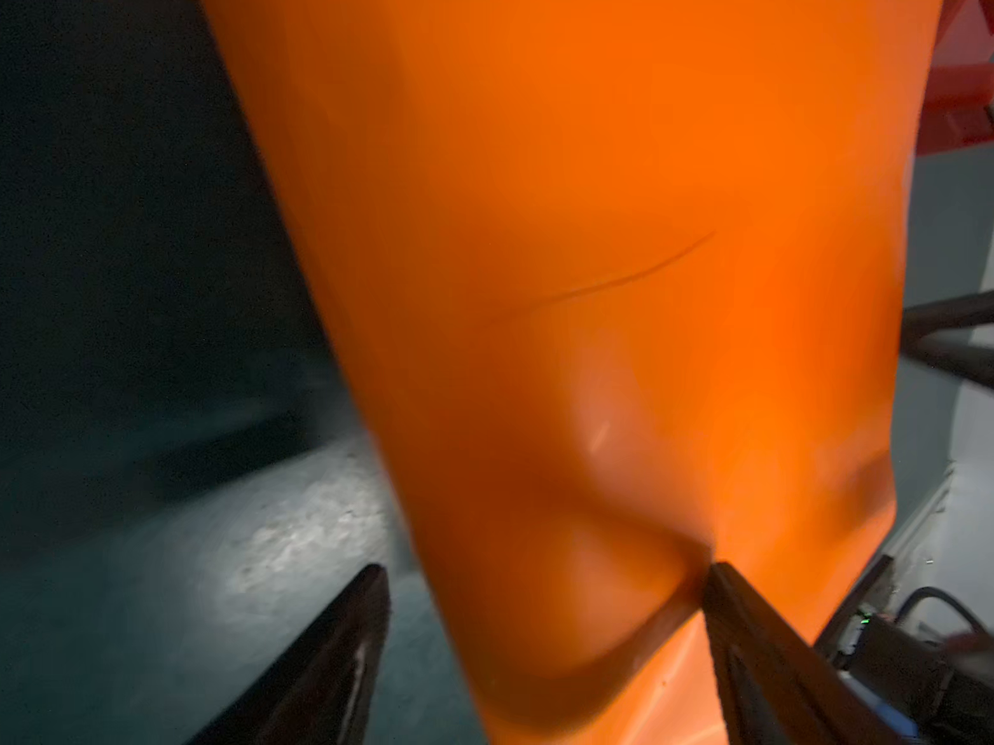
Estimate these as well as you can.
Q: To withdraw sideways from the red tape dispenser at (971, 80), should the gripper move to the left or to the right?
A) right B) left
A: B) left
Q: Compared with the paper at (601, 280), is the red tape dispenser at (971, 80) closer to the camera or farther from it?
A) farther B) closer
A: A) farther
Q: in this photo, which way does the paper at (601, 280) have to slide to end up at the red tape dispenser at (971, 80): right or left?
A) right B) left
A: A) right
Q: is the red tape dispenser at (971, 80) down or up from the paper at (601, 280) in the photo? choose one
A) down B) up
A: B) up
